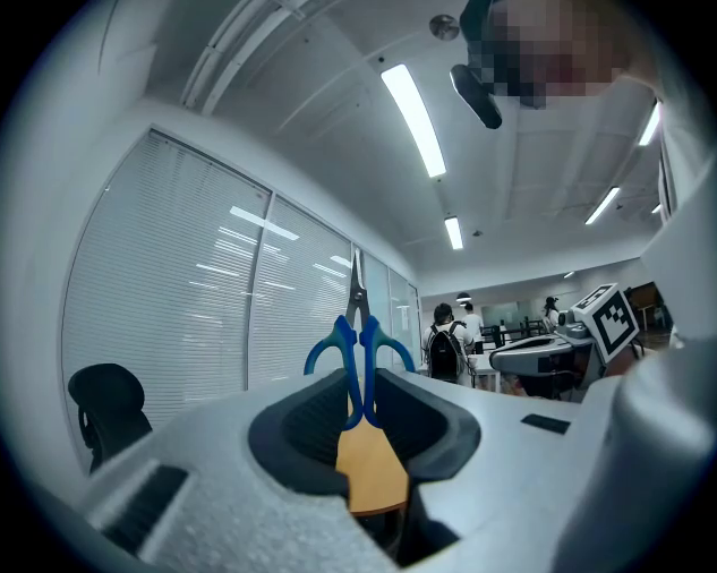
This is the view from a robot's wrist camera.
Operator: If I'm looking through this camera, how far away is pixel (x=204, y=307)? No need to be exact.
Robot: It's about 0.8 m away.
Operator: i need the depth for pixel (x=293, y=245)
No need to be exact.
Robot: Roughly 1.4 m from the viewpoint.
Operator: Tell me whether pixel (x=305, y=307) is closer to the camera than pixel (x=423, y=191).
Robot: Yes
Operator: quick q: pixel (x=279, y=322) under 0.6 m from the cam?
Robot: No
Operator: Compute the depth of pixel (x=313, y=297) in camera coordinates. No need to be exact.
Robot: Depth: 1.5 m.
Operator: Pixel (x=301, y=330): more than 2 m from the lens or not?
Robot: No
